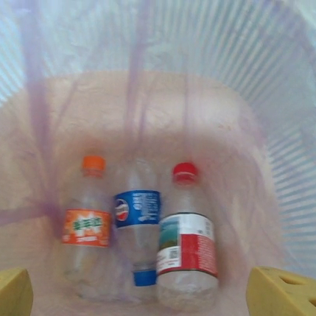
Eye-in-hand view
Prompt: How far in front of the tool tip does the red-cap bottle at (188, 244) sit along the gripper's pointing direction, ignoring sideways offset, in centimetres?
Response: 17.1 centimetres.

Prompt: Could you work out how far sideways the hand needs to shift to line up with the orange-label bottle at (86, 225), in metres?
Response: 0.061 metres left.

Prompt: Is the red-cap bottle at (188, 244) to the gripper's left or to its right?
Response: Right.

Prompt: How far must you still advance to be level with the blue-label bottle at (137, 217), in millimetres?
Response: 221 millimetres.

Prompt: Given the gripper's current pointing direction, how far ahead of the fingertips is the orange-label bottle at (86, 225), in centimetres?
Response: 21.3 centimetres.

